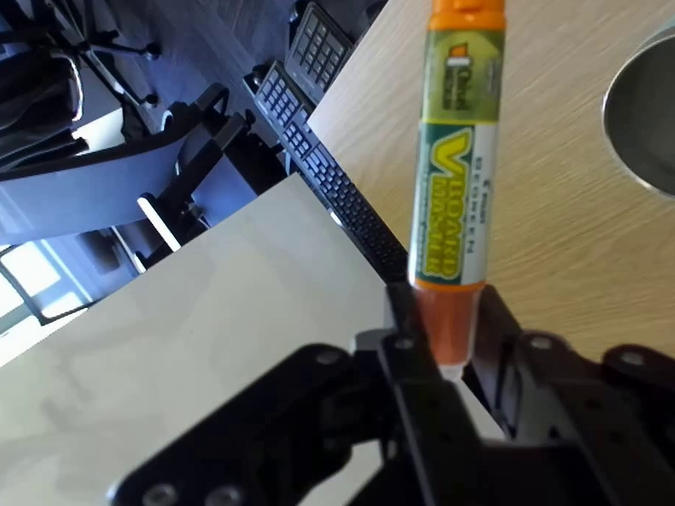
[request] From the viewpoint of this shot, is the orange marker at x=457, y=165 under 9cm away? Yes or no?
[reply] No.
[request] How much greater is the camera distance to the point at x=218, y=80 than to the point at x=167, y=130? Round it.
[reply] ~67cm.
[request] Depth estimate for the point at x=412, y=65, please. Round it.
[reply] ~50cm.
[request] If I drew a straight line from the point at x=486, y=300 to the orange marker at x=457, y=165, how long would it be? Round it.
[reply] ~4cm.
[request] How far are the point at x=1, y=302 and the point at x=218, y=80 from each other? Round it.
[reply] ~215cm.
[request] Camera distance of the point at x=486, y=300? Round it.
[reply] ~15cm.
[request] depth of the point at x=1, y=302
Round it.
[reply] ~326cm.
